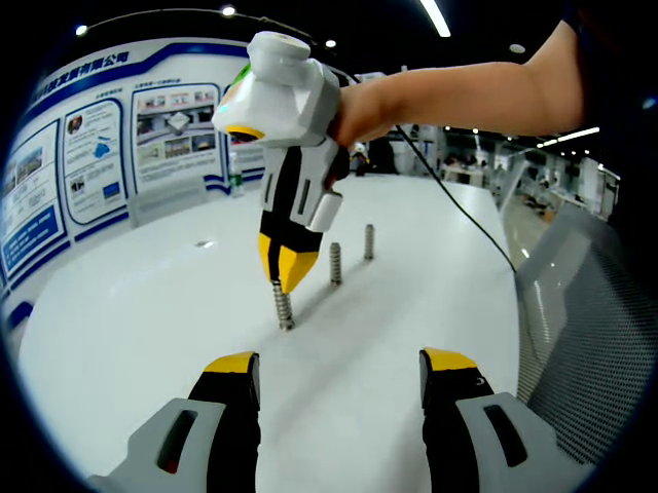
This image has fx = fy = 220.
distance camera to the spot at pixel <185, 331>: 8 inches
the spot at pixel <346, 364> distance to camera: 7 inches
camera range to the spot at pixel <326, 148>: 5 inches
